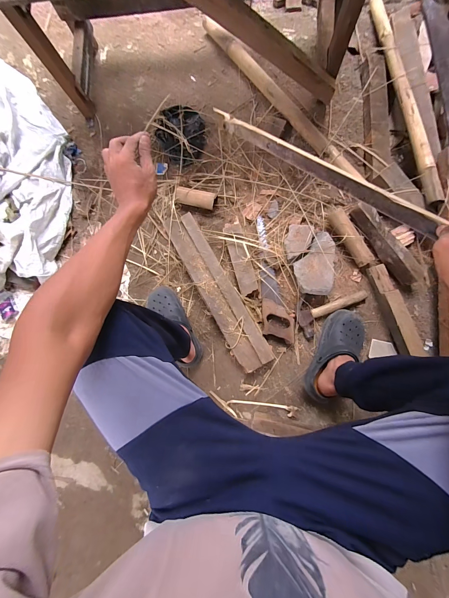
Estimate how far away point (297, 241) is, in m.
0.774
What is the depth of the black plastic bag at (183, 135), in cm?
88.0
